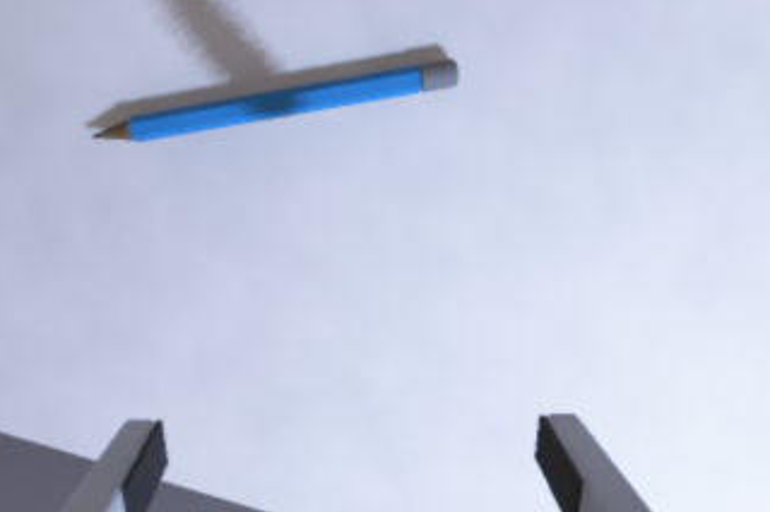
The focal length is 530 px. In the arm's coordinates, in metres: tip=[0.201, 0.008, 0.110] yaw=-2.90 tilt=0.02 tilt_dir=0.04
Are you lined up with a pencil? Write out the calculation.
Pencil: pixel (287, 102)
Where the gripper would land: (352, 280)
Error right in the image: about -0.021 m
Error up in the image: about 0.067 m
Image right, in the arm's axes = (cos(yaw), sin(yaw)) = (cos(-2.90), sin(-2.90)) = (-0.971, -0.239)
Image up, in the arm's axes = (-sin(yaw), cos(yaw)) = (0.239, -0.971)
Move = error right * image right + error up * image up = -0.021 * (-0.971, -0.239) + 0.067 * (0.239, -0.971) = (0.036, -0.060) m
Target = tip + move = (0.201, 0.008) + (0.036, -0.060) = (0.237, -0.052) m
Length of the move = sqrt(0.036^2 + (-0.060)^2) = 0.070 m
Lined up (within 0.02 m)? 0.070 >= 0.02, so no
